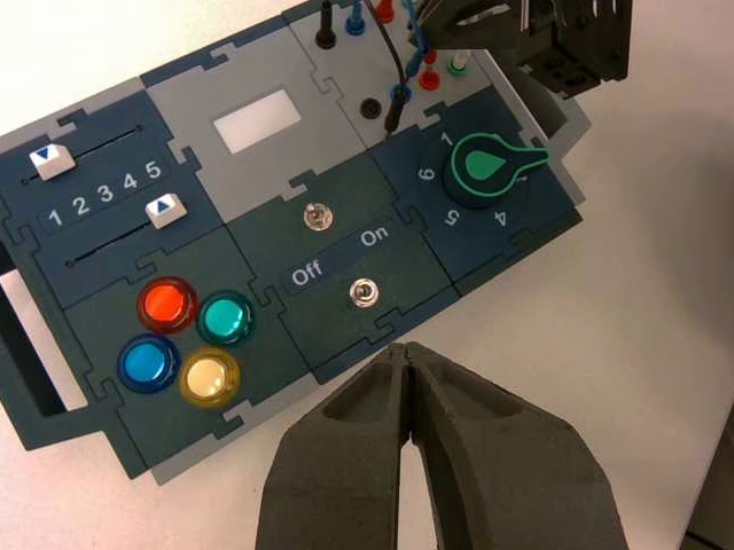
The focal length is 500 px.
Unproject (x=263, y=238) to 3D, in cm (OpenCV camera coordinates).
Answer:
(-6.1, -2.1, 29.4)

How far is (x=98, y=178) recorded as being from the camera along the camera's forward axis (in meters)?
0.290

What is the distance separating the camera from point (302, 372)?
11.10 inches

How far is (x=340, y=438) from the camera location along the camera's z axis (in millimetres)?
83

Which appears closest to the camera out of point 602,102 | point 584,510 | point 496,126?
point 584,510

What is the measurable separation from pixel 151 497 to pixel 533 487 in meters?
0.338

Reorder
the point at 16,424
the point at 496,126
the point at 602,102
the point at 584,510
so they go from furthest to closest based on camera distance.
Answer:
1. the point at 602,102
2. the point at 496,126
3. the point at 16,424
4. the point at 584,510

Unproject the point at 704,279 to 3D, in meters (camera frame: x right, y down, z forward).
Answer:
(0.290, 0.003, 0.420)

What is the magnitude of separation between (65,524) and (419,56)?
38.2 centimetres

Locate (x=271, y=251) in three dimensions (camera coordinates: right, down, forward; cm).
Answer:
(-5.6, -1.4, 29.3)

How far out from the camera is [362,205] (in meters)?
0.305

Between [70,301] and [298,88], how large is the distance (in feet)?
0.604

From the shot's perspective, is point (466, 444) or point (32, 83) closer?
point (466, 444)

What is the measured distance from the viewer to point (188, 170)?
0.975 ft

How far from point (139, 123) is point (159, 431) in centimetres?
18.0

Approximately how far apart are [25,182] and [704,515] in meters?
0.668

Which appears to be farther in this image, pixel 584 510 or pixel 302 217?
pixel 302 217

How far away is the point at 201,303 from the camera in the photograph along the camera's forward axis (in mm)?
282

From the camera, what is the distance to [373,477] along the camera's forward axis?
0.237 feet

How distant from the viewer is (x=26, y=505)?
326 mm

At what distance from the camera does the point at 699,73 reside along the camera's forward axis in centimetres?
46.1

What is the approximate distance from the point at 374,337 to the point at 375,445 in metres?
0.210
